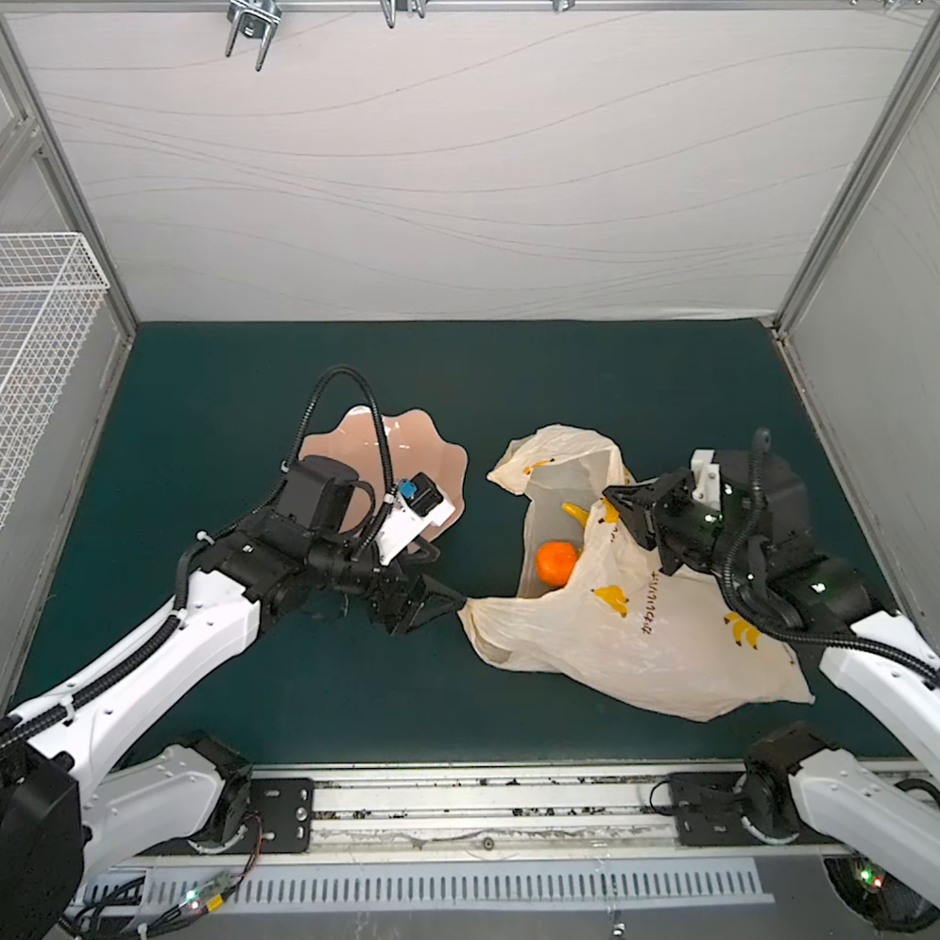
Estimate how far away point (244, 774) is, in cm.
68.3
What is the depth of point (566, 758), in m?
0.791
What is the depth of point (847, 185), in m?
1.061
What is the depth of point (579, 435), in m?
0.851
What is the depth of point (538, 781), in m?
0.785
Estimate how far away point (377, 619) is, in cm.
69.1
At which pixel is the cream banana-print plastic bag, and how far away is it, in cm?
(600, 606), 73.3 cm
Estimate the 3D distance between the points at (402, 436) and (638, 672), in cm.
47.2
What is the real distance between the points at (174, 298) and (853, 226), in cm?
114.0
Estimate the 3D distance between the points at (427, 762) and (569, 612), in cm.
25.9
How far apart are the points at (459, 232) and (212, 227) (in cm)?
39.6
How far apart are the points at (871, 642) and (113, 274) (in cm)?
115.5
